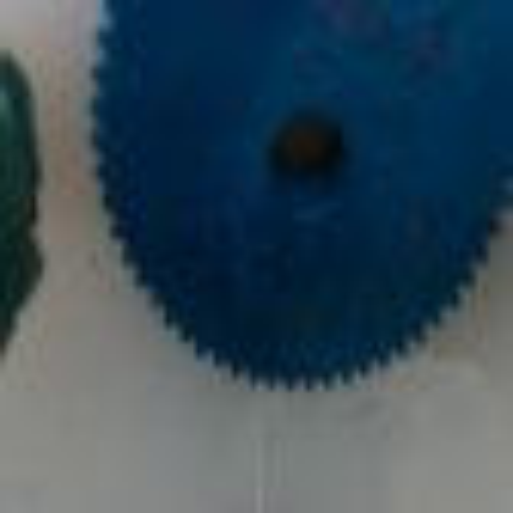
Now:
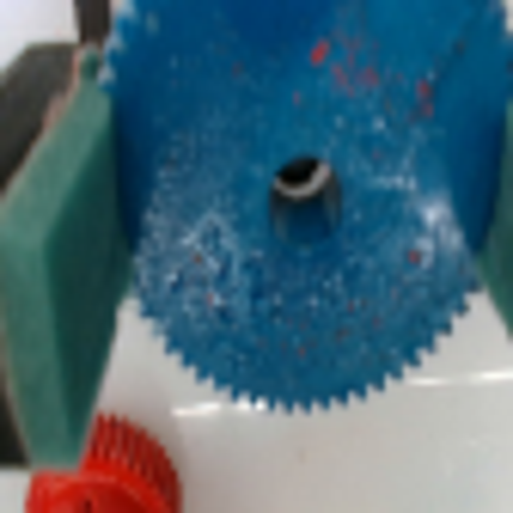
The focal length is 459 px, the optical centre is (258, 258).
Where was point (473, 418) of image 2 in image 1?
out of view
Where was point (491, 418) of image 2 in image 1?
out of view
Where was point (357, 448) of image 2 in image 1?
out of view
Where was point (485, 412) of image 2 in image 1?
out of view
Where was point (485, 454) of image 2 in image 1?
out of view
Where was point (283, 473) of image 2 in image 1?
out of view
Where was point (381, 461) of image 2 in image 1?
out of view
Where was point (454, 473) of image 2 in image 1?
out of view
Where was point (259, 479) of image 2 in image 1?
out of view
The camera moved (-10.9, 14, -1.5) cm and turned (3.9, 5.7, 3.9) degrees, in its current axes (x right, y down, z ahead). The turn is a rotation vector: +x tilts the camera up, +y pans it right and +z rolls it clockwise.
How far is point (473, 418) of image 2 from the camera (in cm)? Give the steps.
Same point in image 1: out of view, so can't triangulate
Depth ≈ 40.6 cm
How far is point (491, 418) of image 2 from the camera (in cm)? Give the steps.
Same point in image 1: out of view, so can't triangulate
Depth ≈ 40.7 cm
